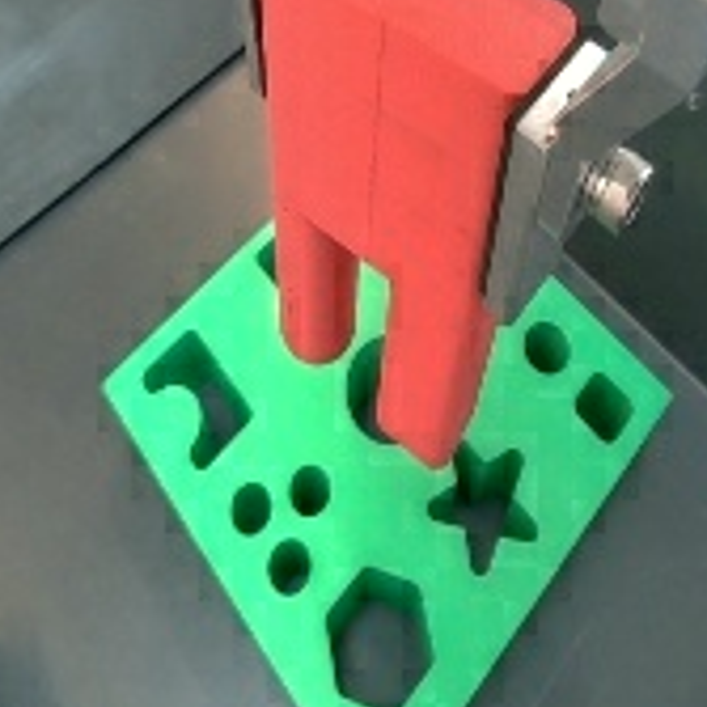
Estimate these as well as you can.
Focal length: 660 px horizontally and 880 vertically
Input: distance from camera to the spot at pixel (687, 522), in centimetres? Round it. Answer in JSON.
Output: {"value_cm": 39}
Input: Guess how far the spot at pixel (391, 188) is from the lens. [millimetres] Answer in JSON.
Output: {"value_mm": 132}
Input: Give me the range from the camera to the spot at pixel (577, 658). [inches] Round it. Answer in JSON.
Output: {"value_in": 15}
